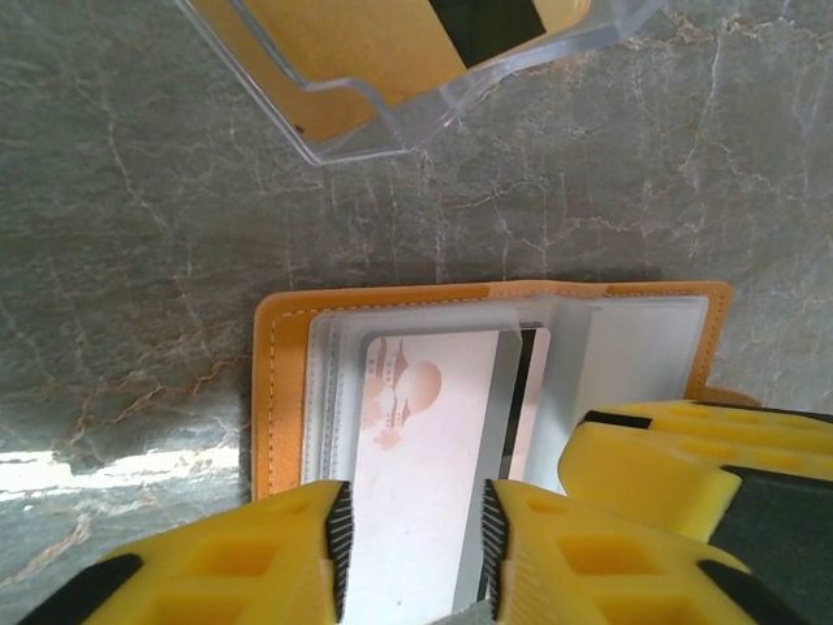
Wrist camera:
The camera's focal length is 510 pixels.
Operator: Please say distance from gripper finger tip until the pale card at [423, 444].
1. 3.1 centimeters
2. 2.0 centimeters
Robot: 1.
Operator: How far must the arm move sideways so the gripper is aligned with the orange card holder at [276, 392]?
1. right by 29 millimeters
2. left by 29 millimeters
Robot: 2.
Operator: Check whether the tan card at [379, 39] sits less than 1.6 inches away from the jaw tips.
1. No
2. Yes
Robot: 1.
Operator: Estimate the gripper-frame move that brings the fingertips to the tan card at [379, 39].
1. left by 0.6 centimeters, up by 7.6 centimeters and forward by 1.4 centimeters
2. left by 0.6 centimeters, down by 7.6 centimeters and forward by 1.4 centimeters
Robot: 1.
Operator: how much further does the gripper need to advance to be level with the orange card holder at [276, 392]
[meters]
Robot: 0.019 meters
